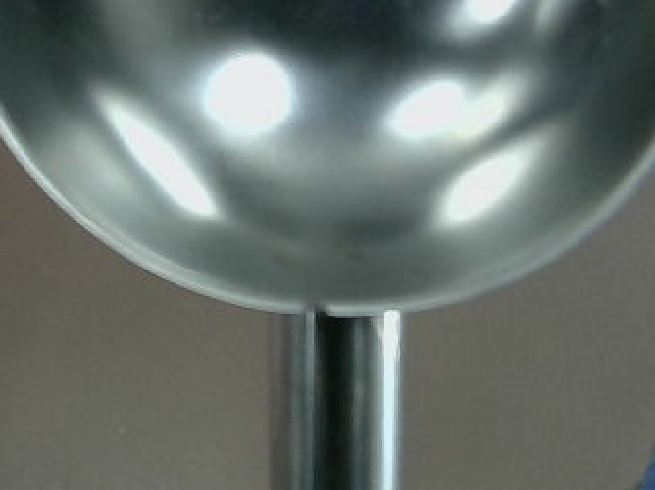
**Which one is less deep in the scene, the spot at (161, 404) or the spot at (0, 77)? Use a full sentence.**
Checking the spot at (161, 404) against the spot at (0, 77), the one with less depth is the spot at (0, 77).

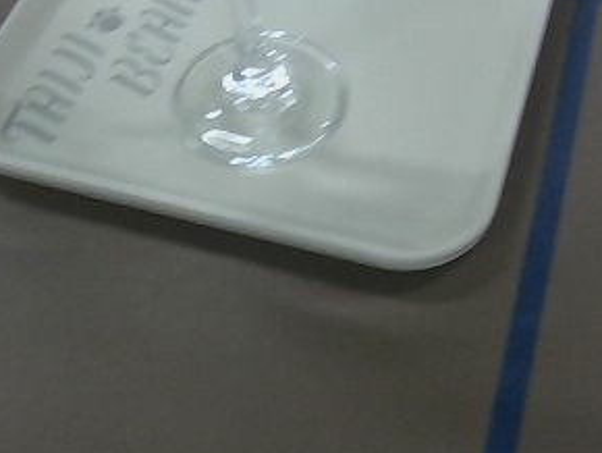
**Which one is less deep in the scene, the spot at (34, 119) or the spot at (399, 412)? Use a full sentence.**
Checking the spot at (34, 119) against the spot at (399, 412), the one with less depth is the spot at (399, 412).

